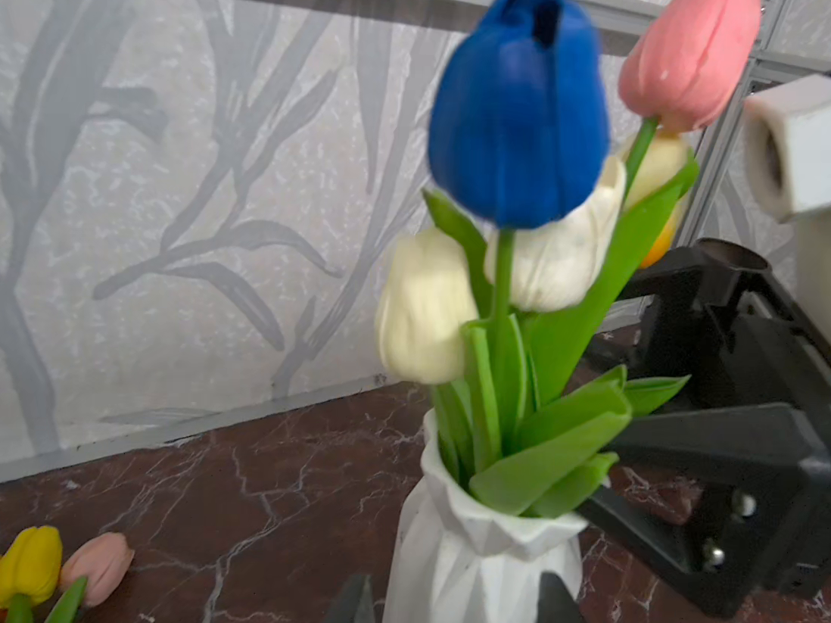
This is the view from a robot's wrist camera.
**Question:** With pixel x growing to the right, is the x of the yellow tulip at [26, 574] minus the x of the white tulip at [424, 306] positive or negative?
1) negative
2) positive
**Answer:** 1)

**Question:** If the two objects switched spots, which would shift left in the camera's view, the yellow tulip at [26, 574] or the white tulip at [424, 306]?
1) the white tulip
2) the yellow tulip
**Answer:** 1)

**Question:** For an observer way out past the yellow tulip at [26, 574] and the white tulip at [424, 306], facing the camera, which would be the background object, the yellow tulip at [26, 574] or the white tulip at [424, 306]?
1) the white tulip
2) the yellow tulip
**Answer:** 1)

